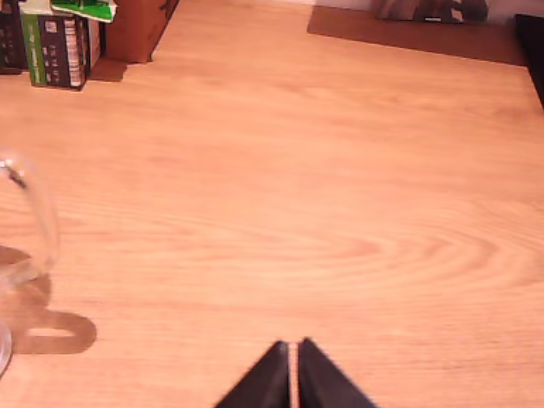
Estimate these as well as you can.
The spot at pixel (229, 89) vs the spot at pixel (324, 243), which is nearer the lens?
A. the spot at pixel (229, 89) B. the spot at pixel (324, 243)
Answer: B.
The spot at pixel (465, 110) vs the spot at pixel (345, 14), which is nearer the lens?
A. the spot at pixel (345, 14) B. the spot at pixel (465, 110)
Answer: B.
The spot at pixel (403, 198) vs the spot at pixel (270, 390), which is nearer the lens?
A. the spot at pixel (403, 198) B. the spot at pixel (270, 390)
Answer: B.
